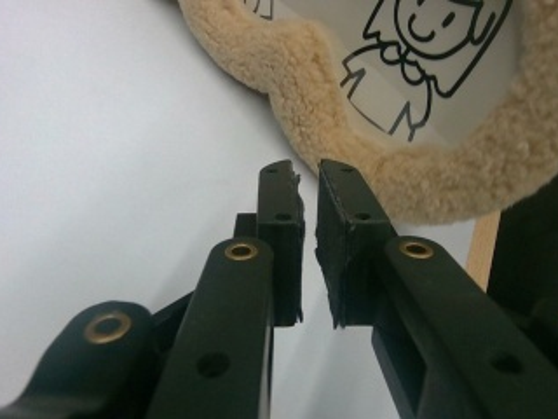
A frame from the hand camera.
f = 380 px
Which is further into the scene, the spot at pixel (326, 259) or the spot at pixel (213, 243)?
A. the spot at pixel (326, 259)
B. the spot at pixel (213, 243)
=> B. the spot at pixel (213, 243)
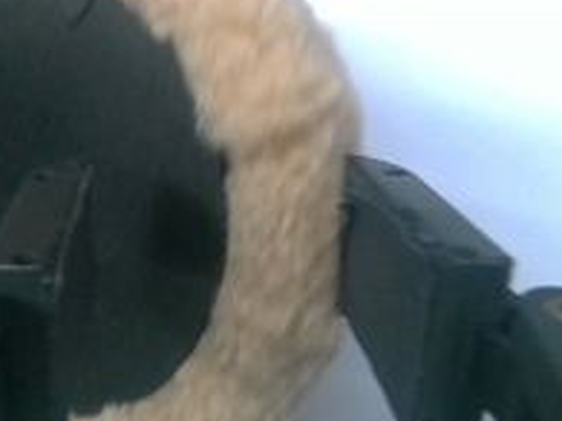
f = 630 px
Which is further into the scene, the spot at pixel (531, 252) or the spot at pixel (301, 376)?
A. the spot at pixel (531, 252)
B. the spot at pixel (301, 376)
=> A. the spot at pixel (531, 252)
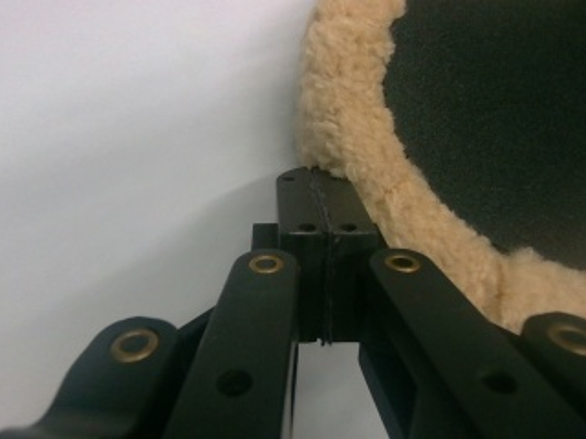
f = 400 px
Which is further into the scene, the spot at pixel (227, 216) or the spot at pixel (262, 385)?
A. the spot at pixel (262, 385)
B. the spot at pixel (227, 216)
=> B. the spot at pixel (227, 216)
